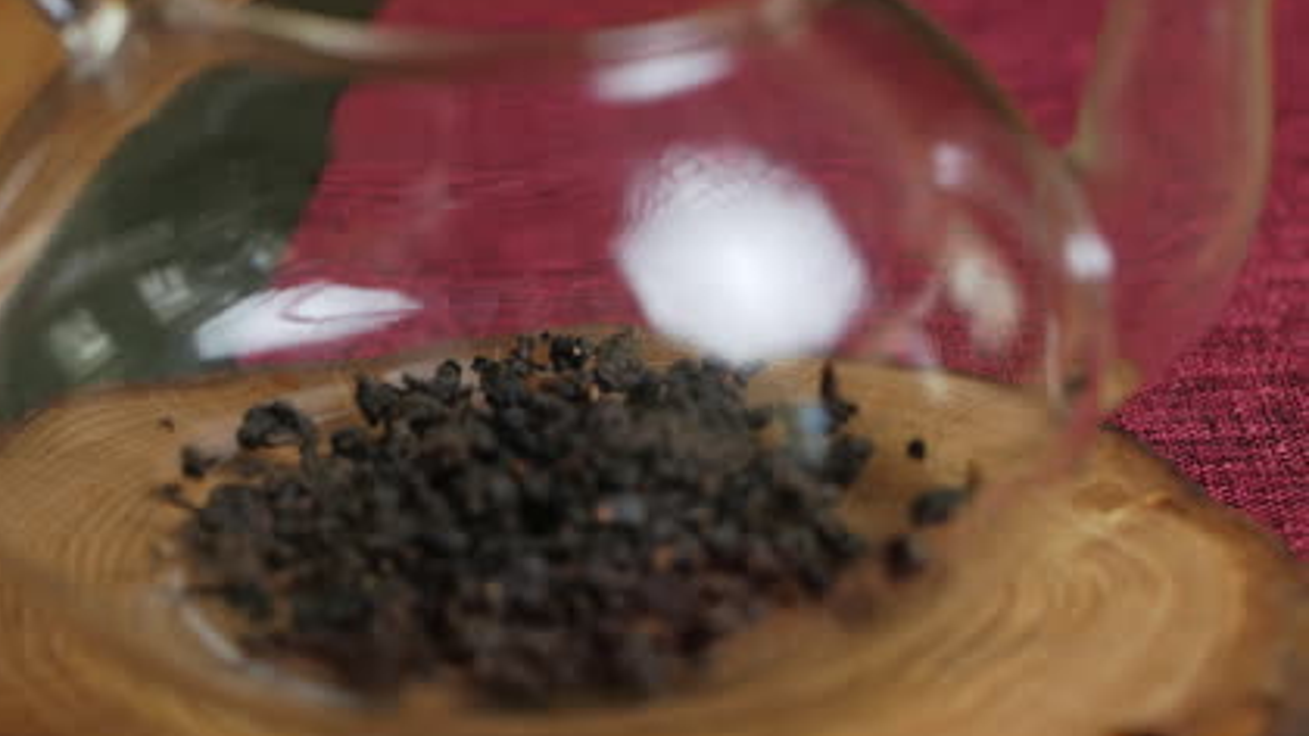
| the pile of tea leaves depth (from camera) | 10 inches |
